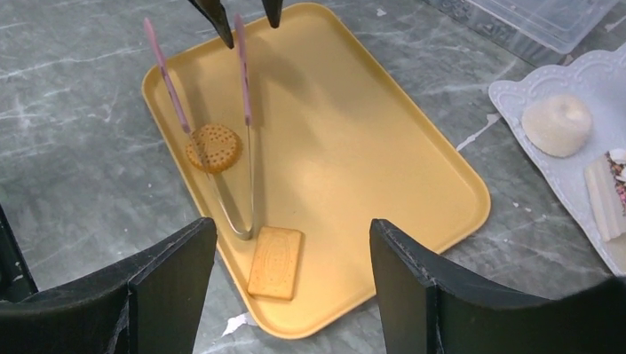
[request] Is pixel (256, 157) more distant from the camera than 85 centimetres? Yes or no?
[reply] No.
[request] I want to know how far pixel (23, 214) is from pixel (234, 74). In centimetres, please.
[reply] It comes to 23.6 centimetres.
[request] Is pixel (23, 214) nearer to the camera than pixel (100, 343), or the other way round?
[reply] Pretty sure it's pixel (100, 343).
